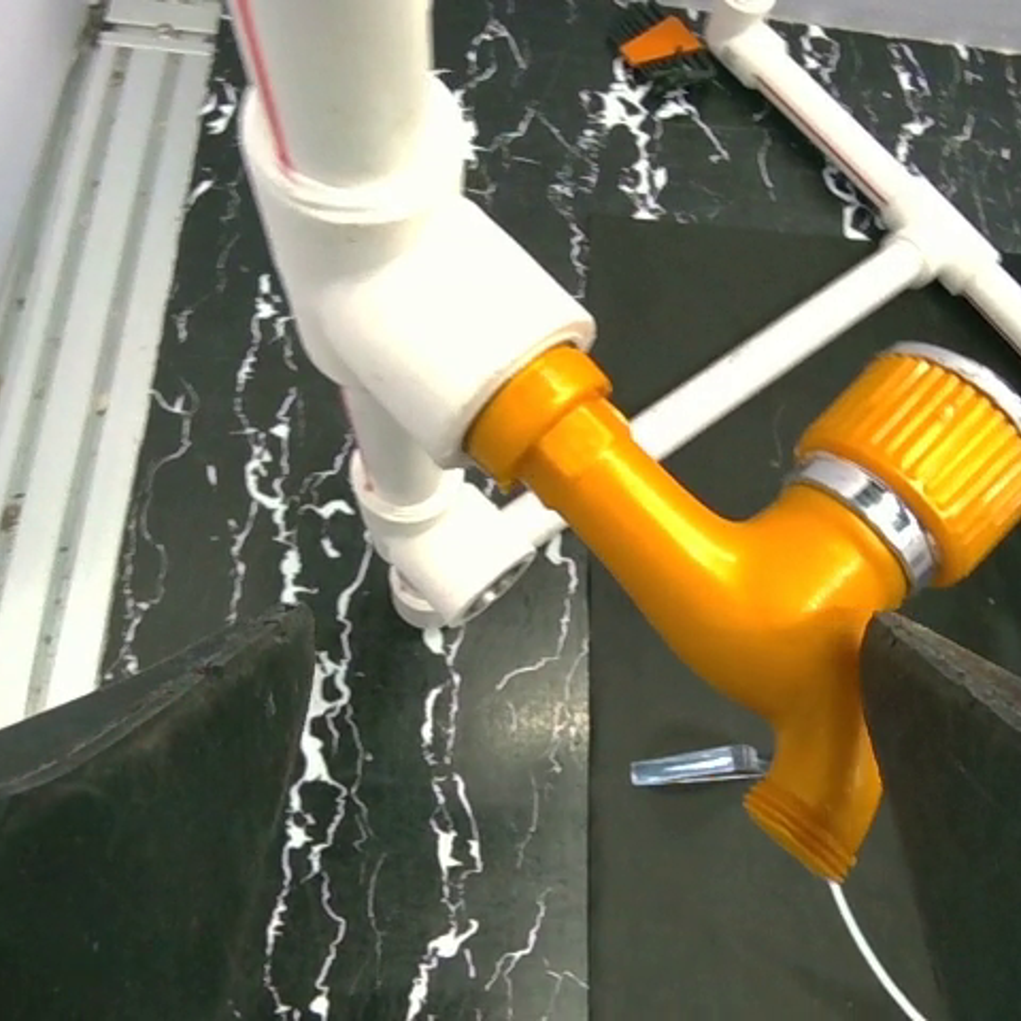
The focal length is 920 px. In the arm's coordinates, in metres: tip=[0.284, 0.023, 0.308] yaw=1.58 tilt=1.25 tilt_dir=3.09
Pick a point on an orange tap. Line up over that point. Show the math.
Orange tap: at (734, 577)
Going straight down, the gripper lands at: (486, 784)
Error right in the image: about 0.026 m
Error up in the image: about 0.009 m
Image right, in the arm's axes = (cos(yaw), sin(yaw)) = (cos(1.58), sin(1.58)) = (-0.009, 1.000)
Image up, in the arm's axes = (-sin(yaw), cos(yaw)) = (-1.000, -0.009)
Move = error right * image right + error up * image up = 0.026 * (-0.009, 1.000) + 0.009 * (-1.000, -0.009) = (-0.009, 0.026) m
Target = tip + move = (0.284, 0.023) + (-0.009, 0.026) = (0.275, 0.049) m
Length of the move = sqrt((-0.009)^2 + 0.026^2) = 0.028 m
Lined up before the move (within 0.02 m)? 0.028 >= 0.02, so no
